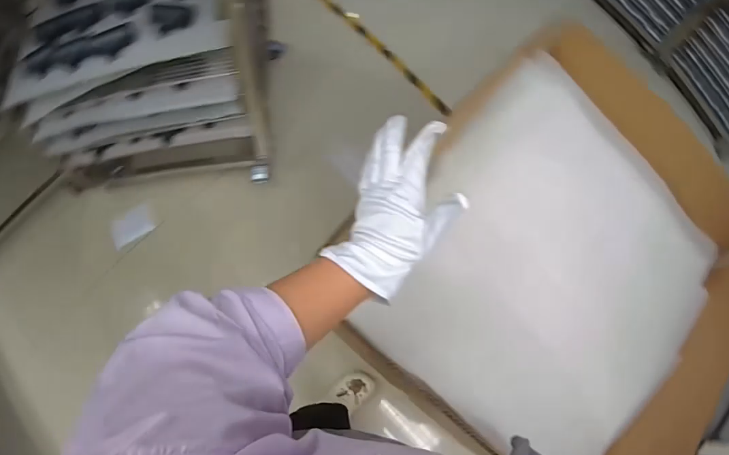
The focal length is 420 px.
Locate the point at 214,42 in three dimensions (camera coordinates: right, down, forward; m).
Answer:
(-0.321, -0.403, 0.796)

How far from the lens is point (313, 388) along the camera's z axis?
114.8 cm

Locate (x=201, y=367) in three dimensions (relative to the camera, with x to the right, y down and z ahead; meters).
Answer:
(-0.110, 0.090, 0.252)

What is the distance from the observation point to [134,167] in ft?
3.921

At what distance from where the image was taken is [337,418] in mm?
1011

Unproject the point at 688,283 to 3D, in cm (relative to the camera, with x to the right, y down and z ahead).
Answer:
(63.2, 9.0, 63.2)

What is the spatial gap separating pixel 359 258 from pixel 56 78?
852 mm

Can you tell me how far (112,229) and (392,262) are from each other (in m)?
1.320

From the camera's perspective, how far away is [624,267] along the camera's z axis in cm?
61.6

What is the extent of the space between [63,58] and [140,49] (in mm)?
192

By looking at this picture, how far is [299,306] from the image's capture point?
37.0 cm

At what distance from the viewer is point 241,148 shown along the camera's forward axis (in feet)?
3.990

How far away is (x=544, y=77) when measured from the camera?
2.264 feet

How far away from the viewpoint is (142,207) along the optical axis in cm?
128.9

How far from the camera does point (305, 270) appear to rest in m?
0.380

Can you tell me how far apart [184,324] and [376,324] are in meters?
0.340

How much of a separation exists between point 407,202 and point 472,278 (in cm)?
25.6

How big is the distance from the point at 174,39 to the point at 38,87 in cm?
35.3
